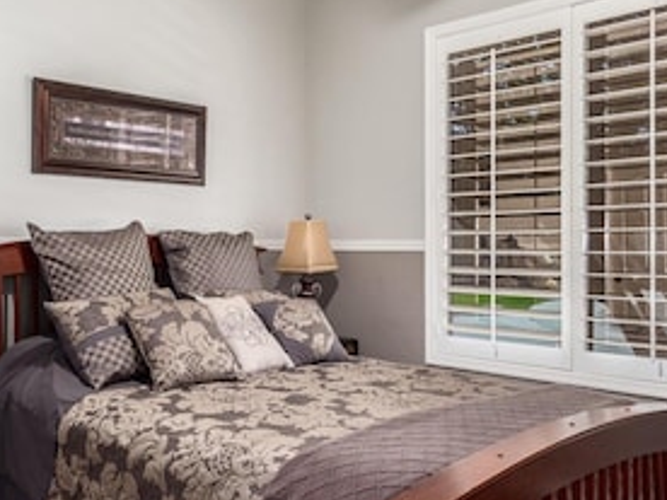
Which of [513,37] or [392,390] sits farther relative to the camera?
[513,37]

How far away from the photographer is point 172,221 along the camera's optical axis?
377 cm

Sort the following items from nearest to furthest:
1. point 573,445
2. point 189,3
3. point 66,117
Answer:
point 573,445
point 66,117
point 189,3

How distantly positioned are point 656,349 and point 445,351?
3.28 feet

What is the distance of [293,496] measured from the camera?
169 centimetres

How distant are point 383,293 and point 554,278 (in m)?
0.97

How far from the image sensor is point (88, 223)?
11.0 feet

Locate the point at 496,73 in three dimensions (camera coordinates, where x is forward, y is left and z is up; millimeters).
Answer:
(3821, -784, 888)

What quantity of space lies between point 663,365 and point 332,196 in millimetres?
1953

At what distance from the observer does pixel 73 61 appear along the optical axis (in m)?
3.30

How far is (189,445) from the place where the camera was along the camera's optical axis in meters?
2.01

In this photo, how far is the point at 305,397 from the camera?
8.40 feet

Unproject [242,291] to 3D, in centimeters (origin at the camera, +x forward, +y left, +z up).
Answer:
(351, 45, -20)

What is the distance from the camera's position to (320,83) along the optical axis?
4545 millimetres

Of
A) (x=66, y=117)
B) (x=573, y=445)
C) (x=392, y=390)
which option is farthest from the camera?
(x=66, y=117)

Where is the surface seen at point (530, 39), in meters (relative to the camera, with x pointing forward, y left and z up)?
(3.71, -0.92, 1.02)

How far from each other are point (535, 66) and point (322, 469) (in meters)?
2.57

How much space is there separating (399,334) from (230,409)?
6.37 ft

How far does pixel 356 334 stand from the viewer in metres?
4.35

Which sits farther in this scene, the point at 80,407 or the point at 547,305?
the point at 547,305

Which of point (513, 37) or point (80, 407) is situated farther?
point (513, 37)

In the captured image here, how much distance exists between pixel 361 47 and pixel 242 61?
0.71 m

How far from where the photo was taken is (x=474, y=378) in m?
3.10
